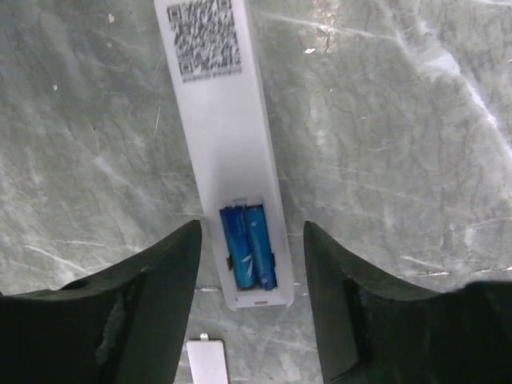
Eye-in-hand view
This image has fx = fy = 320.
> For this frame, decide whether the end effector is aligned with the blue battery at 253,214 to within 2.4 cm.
Yes.
